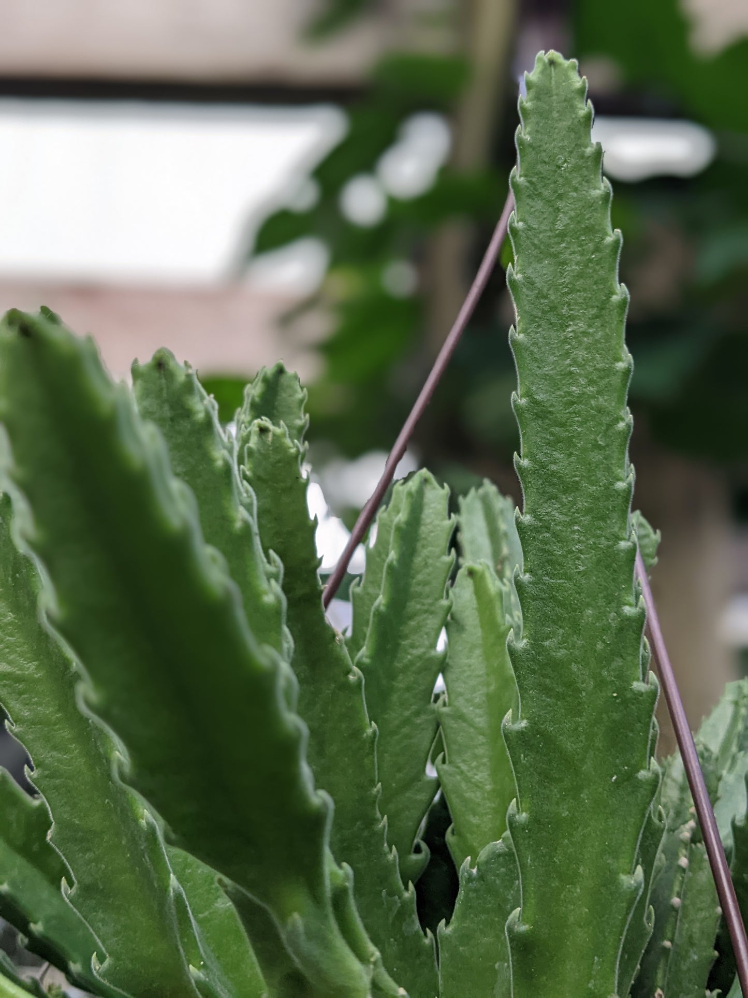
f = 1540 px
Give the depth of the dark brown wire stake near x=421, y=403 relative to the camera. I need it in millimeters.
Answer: From the look of it, the dark brown wire stake near x=421, y=403 is 378 mm from the camera.
